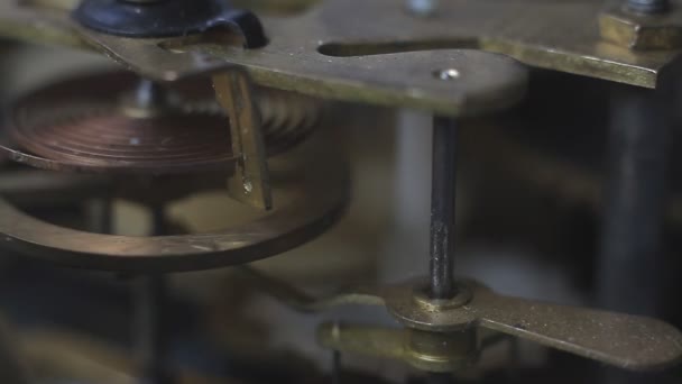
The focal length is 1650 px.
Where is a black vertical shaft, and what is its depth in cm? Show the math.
Position in the image: (634, 202)
Edge pixels: (629, 310), (641, 90)
Size in the image = sqrt((641 - 629)^2 + (310 - 90)^2) = 220 px
True size ≈ 1.4 cm
Distance = focal length * true size / size in the image = 1650 * 1.4 / 220 = 10.5 cm
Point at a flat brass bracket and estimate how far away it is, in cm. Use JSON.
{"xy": [245, 139], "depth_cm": 8.9}
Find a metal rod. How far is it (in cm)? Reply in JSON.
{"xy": [443, 209], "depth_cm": 8.9}
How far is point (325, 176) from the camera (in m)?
0.104
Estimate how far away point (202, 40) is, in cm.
9.5
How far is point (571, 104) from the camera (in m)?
0.131
